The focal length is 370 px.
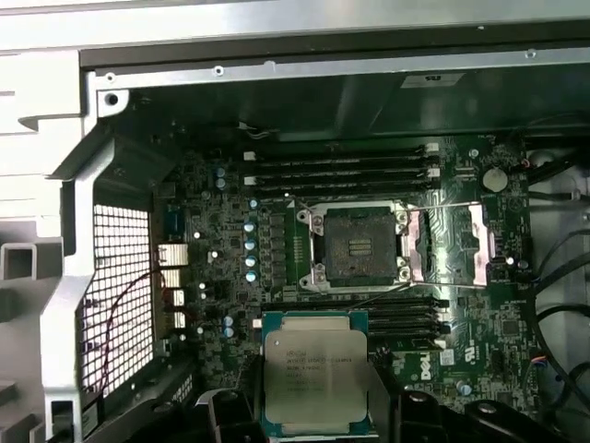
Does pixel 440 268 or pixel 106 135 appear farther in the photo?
pixel 440 268

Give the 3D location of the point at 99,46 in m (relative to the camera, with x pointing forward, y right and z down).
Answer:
(0.164, -0.088, -0.082)

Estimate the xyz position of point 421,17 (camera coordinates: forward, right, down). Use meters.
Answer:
(0.159, 0.056, -0.092)

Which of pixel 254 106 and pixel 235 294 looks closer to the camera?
pixel 254 106

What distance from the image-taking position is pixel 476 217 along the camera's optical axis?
0.255m

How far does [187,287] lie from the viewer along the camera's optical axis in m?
0.309

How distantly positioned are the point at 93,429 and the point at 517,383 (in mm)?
312

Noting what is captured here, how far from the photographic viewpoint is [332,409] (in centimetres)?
15.1

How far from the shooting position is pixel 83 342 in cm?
16.9

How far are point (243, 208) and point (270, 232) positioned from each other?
0.104 feet

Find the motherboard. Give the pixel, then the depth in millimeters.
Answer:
(230,277), 312 millimeters

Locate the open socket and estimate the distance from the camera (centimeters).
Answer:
(357, 244), 30.6 centimeters

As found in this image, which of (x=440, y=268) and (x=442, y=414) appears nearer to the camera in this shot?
(x=442, y=414)

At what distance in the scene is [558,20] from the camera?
0.157 m

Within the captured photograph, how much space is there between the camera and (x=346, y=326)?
0.505 ft

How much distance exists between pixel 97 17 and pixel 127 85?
32 mm

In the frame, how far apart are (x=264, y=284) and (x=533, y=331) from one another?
8.92 inches

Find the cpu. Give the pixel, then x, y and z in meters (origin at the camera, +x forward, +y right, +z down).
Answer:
(314,375), at (0.151, 0.009, 0.062)

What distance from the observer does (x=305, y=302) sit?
30.6cm

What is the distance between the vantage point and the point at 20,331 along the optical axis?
33.0cm
